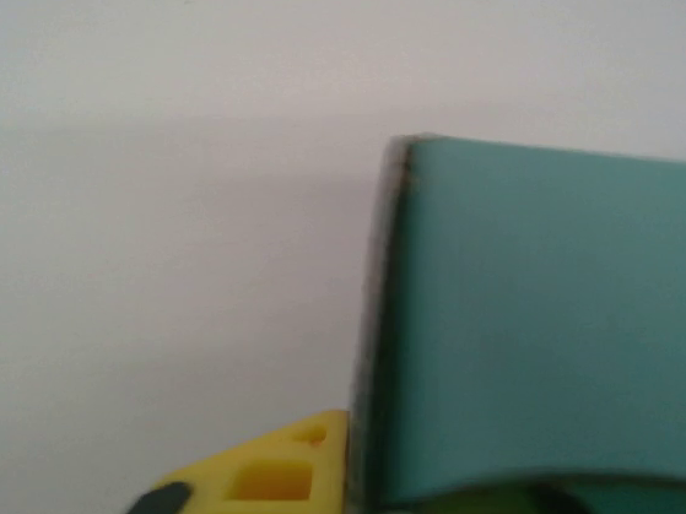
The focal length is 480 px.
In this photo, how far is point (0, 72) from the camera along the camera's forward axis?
7.87 inches

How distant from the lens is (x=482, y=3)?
23.4 cm

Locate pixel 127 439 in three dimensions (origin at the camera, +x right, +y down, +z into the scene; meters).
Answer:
(-0.058, 0.049, 0.131)

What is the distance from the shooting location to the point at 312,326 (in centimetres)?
14.8

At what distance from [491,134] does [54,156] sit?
166mm

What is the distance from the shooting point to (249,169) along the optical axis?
0.583 ft

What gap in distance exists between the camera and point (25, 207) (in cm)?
16.7

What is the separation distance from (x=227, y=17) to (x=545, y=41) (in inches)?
5.85

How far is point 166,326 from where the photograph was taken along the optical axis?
147 mm

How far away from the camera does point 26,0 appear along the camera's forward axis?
0.224 meters

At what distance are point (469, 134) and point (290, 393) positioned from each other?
0.121 m

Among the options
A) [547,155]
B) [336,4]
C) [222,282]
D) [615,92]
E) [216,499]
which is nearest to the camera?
[216,499]

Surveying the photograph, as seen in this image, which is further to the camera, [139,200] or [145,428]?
[139,200]

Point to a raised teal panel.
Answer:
(557, 328)

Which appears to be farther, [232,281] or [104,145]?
[104,145]

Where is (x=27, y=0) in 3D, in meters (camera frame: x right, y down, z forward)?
(-0.146, -0.119, 0.224)

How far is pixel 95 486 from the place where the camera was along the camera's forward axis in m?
0.125
